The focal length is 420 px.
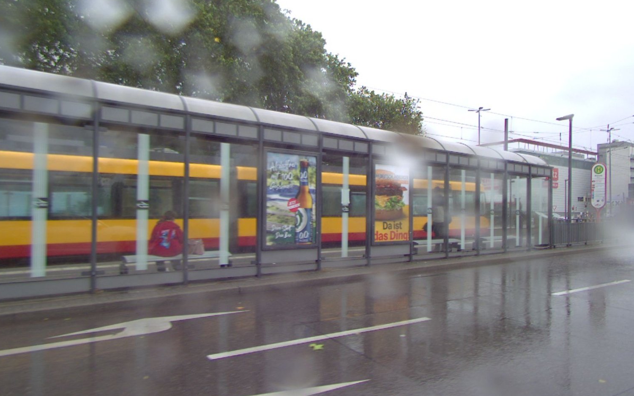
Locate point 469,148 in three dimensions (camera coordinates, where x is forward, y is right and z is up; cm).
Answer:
(1186, 434, 136)

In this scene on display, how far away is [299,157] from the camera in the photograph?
8.31 meters

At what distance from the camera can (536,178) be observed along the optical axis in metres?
13.8

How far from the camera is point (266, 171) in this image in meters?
7.88

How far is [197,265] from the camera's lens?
8.33 m

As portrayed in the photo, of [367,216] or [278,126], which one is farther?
[367,216]

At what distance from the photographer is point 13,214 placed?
11.0 meters

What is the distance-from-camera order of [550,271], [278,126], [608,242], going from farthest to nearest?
1. [608,242]
2. [550,271]
3. [278,126]

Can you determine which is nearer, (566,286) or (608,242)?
(566,286)

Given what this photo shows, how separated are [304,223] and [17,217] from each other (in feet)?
26.6

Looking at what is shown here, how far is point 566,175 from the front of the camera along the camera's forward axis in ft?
50.2

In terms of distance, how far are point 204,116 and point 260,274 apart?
9.71 ft

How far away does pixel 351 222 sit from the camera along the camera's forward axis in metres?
17.6

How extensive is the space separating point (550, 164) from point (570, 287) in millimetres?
7704

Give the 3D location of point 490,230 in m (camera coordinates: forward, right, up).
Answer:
(12.25, 5.10, -0.93)

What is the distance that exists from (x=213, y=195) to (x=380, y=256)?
4213mm

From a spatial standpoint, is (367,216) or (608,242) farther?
(608,242)

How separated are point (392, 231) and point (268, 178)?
3480 millimetres

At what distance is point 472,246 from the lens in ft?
38.4

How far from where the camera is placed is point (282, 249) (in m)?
8.08

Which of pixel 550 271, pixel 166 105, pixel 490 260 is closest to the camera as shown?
pixel 166 105

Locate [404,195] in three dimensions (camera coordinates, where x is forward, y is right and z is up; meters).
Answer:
(10.03, 2.09, 0.06)

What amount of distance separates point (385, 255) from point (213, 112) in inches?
197
